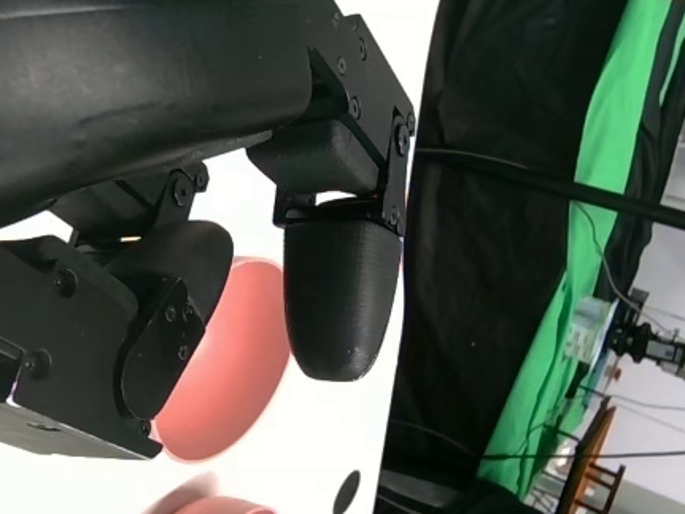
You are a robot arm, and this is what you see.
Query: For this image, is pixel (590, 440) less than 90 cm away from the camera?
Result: Nope
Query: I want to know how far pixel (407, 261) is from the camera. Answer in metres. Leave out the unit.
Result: 1.029
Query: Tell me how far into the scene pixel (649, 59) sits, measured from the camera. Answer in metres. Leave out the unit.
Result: 0.836
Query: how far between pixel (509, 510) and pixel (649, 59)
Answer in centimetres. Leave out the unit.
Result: 71.8
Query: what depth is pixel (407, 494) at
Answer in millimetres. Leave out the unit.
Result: 1081
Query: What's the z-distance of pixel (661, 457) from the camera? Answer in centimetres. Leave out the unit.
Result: 201.9
